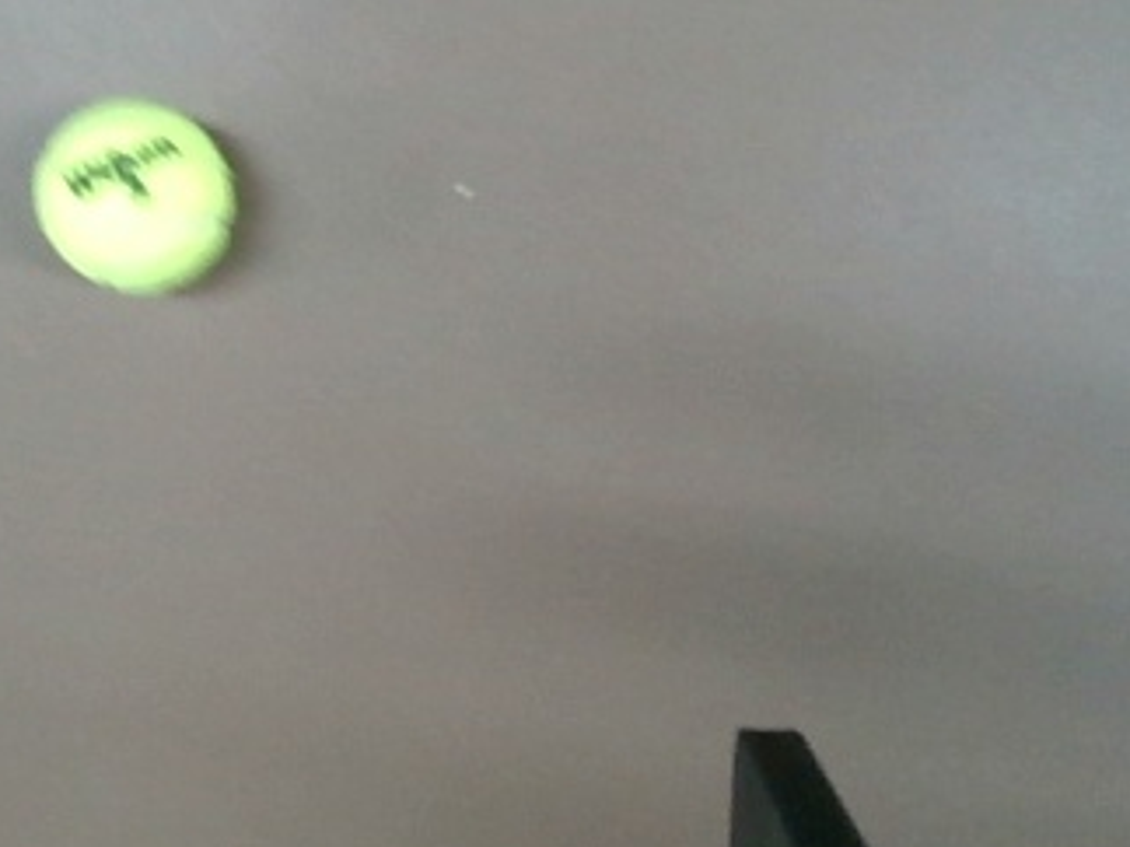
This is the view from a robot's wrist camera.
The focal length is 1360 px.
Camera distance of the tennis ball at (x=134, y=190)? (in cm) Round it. That's 47 cm.
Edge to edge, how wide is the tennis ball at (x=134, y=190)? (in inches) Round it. 3 in wide.
